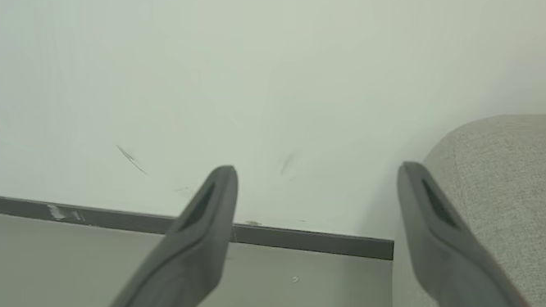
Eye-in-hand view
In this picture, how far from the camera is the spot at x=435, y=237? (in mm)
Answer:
~78 millimeters
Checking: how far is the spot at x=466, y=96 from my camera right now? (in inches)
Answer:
~17.4 inches
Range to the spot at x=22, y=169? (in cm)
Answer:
~72.6 centimeters
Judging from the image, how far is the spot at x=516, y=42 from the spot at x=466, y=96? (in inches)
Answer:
~2.9 inches
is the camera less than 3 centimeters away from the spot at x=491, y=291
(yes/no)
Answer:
no
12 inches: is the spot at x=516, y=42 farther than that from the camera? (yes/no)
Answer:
yes
